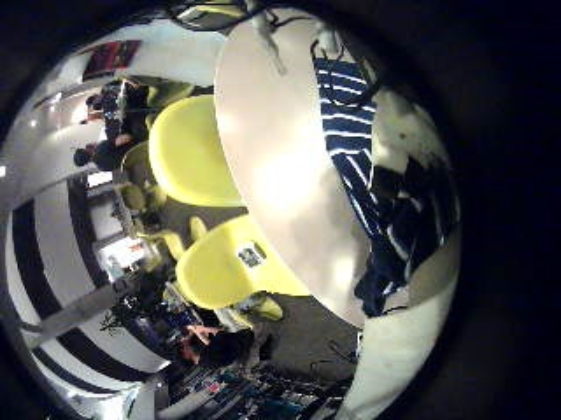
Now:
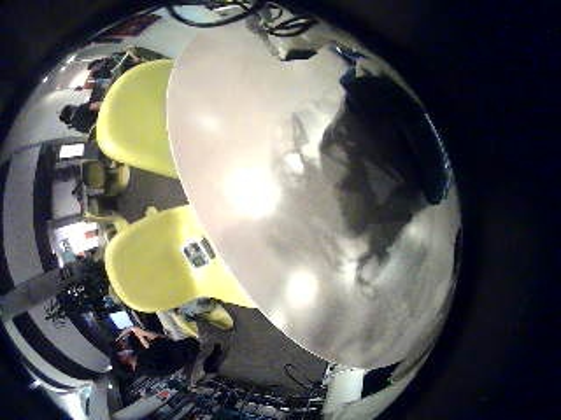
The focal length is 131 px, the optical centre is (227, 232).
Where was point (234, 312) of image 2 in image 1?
[282, 303]
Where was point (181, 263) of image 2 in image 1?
[238, 265]
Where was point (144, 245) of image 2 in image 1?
[208, 256]
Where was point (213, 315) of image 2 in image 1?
[263, 308]
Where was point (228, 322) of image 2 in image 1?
[278, 313]
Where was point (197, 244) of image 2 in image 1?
[250, 248]
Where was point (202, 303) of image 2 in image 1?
[253, 298]
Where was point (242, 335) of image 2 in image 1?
[291, 323]
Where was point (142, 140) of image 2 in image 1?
[204, 185]
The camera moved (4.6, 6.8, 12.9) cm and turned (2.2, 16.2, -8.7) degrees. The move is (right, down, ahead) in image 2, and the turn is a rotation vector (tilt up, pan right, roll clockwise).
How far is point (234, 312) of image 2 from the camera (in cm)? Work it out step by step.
In image 1: (282, 303)
Lens distortion: too large to triangulate
Estimated depth ≈ 125.5 cm
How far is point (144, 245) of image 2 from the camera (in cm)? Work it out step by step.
In image 1: (208, 256)
Lens distortion: too large to triangulate
Estimated depth ≈ 52.5 cm
